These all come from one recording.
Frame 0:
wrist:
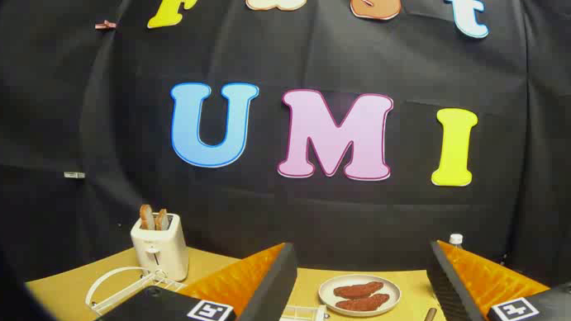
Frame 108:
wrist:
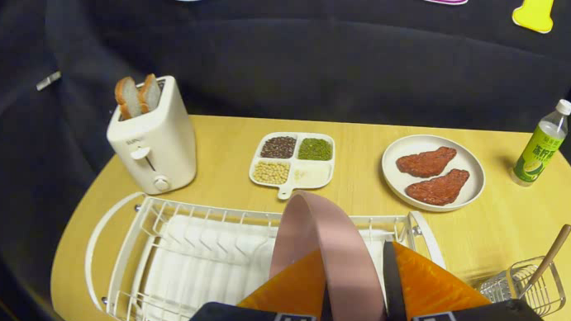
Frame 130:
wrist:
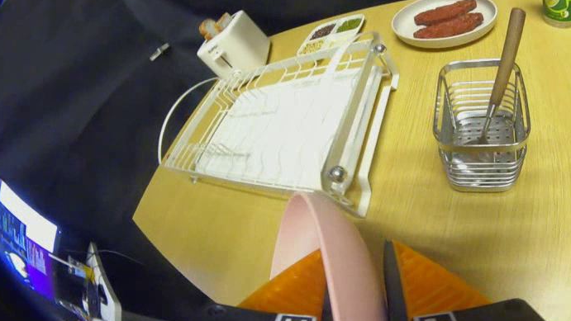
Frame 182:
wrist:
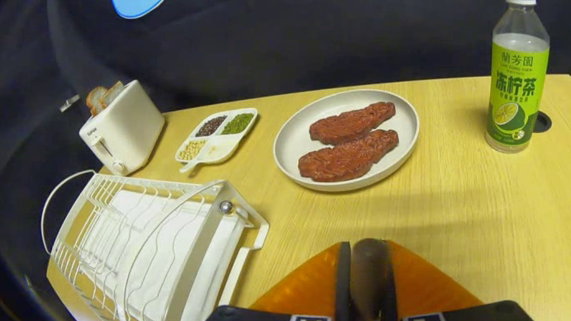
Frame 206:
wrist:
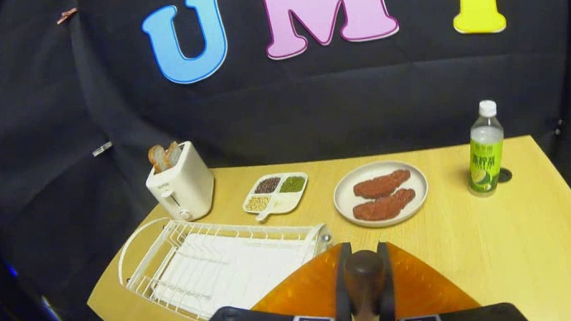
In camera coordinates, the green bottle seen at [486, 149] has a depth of 36 centimeters.
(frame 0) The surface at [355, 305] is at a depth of 53 centimeters.
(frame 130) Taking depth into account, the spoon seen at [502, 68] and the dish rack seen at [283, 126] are 36 centimeters apart.
